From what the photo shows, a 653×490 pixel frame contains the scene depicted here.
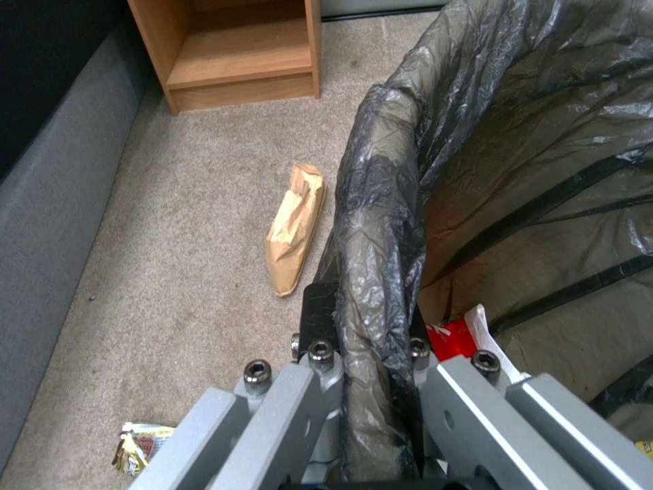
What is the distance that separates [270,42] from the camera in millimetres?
896

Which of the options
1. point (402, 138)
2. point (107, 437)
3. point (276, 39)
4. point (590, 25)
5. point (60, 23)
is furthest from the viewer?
point (276, 39)

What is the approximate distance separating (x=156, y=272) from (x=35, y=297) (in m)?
0.178

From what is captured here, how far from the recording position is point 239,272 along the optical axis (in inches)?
24.09

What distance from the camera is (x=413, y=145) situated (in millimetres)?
146

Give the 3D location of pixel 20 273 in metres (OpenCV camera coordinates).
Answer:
(-0.469, 0.034, 0.508)

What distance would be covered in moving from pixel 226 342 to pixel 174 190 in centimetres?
32.8

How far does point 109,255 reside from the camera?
2.149 ft

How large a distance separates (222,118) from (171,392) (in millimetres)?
527

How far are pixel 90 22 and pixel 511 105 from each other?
81.2 cm

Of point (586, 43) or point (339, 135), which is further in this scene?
point (339, 135)

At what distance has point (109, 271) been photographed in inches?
25.04

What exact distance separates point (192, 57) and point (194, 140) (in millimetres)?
205

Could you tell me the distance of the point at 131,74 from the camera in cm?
88.0

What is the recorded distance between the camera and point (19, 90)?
20.75 inches

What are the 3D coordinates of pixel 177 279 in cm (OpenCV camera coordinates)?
(-27.6, 4.8, 61.4)

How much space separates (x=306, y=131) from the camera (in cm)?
78.9

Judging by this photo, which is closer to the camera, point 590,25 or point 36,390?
point 590,25

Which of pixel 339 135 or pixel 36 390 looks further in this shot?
pixel 339 135

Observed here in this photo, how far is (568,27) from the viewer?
179 millimetres

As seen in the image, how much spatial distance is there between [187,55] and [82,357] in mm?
631

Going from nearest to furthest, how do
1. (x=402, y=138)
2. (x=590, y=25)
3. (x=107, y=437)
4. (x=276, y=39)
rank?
(x=402, y=138) < (x=590, y=25) < (x=107, y=437) < (x=276, y=39)

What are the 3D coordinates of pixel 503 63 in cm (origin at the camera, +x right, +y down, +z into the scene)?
(9.2, -7.1, 17.5)
